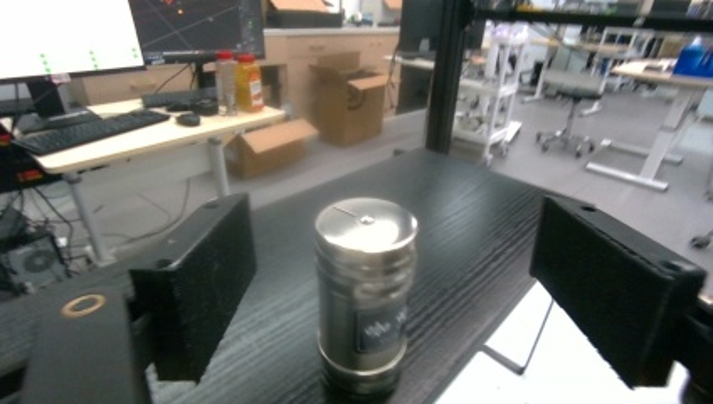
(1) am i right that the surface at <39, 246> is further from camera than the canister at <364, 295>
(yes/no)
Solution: Yes
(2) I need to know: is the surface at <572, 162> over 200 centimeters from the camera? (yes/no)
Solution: Yes
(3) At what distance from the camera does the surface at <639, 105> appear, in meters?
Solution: About 4.412 meters
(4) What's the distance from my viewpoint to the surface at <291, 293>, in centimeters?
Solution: About 21.8 centimeters
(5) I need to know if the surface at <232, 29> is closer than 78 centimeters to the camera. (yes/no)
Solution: No
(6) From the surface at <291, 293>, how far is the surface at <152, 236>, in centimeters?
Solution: About 177.1 centimeters
